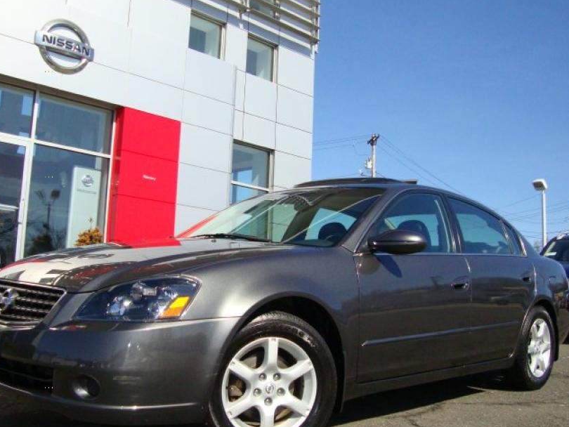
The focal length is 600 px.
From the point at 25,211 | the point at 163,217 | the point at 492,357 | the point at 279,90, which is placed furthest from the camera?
the point at 279,90

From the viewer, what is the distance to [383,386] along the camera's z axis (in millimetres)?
3551

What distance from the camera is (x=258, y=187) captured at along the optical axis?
15.3 metres

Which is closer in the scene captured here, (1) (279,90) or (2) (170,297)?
(2) (170,297)

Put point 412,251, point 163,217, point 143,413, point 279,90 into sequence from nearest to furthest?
point 143,413, point 412,251, point 163,217, point 279,90

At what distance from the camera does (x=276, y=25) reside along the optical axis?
1574cm

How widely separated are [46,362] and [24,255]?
8.83 metres

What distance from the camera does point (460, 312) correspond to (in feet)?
13.2

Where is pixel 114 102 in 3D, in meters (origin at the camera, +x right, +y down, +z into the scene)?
(-3.42, -2.22, 11.91)

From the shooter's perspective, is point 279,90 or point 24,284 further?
point 279,90

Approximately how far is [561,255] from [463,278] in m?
6.28

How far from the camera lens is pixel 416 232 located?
12.6 feet

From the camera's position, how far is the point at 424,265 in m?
3.88

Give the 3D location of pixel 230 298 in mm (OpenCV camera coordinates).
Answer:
(-259, 404, 2848)

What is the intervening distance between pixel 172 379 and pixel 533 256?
12.2 ft

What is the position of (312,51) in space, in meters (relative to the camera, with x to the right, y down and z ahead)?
(0.77, -4.52, 16.69)

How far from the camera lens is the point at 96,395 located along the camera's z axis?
8.48ft

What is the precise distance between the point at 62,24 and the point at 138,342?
10015 mm

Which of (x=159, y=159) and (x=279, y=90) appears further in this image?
(x=279, y=90)

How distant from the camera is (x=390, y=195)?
13.2 feet

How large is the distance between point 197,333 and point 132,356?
0.30 meters

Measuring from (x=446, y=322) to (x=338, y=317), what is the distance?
1012 millimetres

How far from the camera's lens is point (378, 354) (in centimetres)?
346
